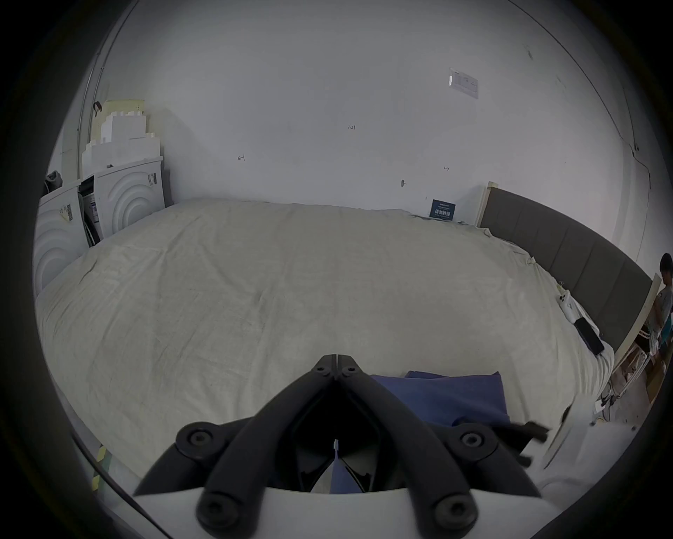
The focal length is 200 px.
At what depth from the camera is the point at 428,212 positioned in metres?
1.153

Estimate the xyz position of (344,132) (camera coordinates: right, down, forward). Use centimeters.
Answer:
(4.1, -76.2, 92.7)

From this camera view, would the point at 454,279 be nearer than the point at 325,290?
No

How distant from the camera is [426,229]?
831 millimetres

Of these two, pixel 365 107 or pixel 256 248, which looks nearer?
pixel 256 248

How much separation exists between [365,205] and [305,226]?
1.924ft

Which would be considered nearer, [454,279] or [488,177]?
[454,279]

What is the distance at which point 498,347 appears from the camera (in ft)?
0.929

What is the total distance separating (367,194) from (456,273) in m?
0.777

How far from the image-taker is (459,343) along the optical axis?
11.67 inches

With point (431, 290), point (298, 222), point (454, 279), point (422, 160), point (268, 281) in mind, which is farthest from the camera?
point (422, 160)

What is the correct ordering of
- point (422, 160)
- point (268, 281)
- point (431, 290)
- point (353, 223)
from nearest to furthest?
point (268, 281) < point (431, 290) < point (353, 223) < point (422, 160)

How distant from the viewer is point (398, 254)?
0.562 m

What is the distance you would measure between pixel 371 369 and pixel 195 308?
31.5 cm

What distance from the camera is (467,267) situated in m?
0.540

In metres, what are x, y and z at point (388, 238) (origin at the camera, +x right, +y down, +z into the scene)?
(0.179, -0.112, 0.675)

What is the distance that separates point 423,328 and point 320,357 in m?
0.190

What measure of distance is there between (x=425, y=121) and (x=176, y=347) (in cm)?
139.2

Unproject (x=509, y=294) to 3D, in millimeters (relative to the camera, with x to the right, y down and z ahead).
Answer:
(501, 70, 433)

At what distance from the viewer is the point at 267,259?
18.29 inches

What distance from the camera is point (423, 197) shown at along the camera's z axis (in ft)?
3.625

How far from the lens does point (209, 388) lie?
0.187 meters

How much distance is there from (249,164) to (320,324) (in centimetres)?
111.9
